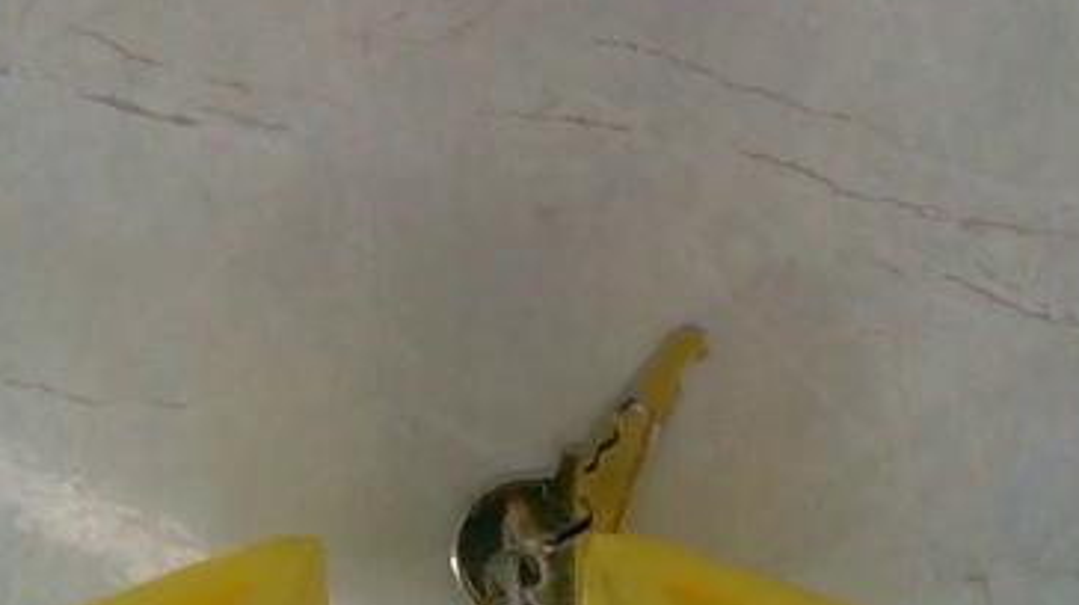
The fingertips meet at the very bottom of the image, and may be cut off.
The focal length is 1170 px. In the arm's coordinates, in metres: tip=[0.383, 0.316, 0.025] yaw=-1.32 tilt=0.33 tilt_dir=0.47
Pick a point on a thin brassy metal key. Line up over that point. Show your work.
Thin brassy metal key: pixel (647, 416)
Going straight down, the gripper lands at: (459, 545)
Gap right in the image ≈ 0.015 m
Gap up in the image ≈ 0.012 m
Image right, in the arm's axes = (cos(yaw), sin(yaw)) = (cos(-1.32), sin(-1.32)) = (0.248, -0.969)
Image up, in the arm's axes = (-sin(yaw), cos(yaw)) = (0.969, 0.248)
Move = gap right × image right + gap up × image up = 0.015 × (0.248, -0.969) + 0.012 × (0.969, 0.248) = (0.015, -0.012) m
Target = tip + move = (0.383, 0.316) + (0.015, -0.012) = (0.398, 0.304) m
Distance to move = √(0.015² + (-0.012)²) = 0.019 m
Lined up before moving (within 0.02 m)? 0.019 < 0.02, so yes
